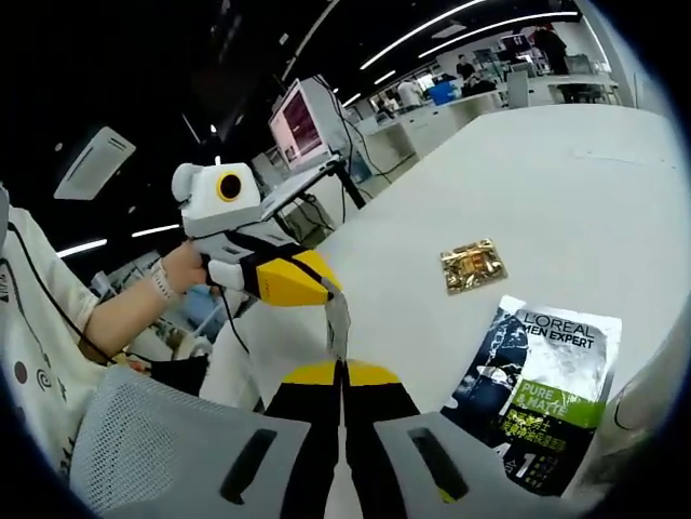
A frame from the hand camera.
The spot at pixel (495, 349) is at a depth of 131 mm.
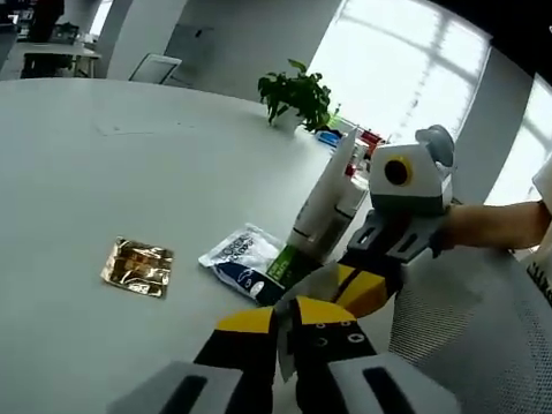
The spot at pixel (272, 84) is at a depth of 1011 mm.
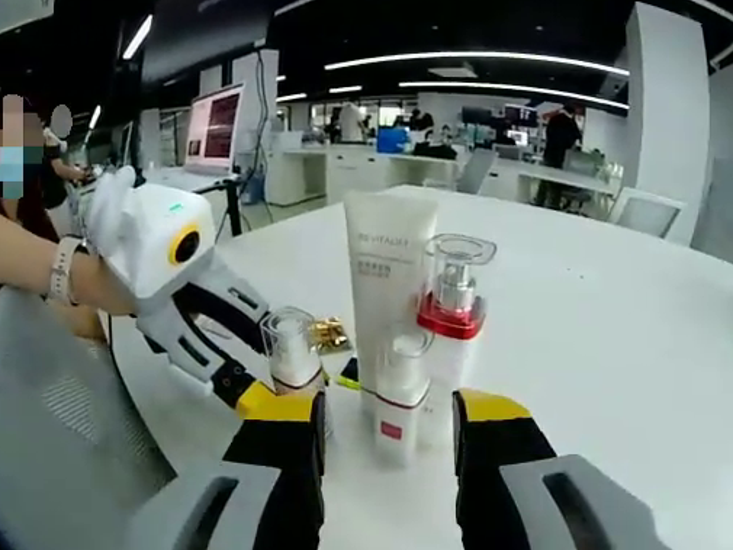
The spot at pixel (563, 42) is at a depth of 2615 mm.
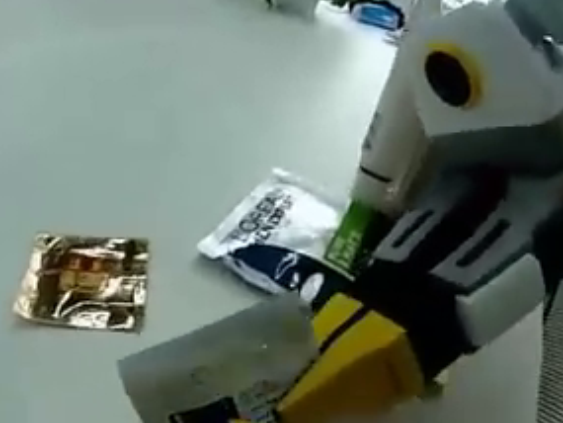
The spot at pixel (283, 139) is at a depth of 368 mm.
